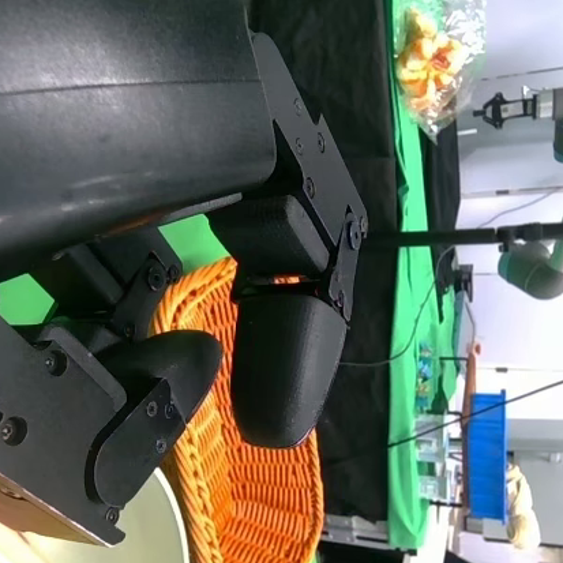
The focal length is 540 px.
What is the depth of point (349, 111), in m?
0.829
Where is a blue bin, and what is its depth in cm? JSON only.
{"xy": [487, 430], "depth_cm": 109.7}
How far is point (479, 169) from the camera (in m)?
1.803
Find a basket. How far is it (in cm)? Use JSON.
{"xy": [250, 498], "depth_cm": 51.9}
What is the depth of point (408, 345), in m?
0.978
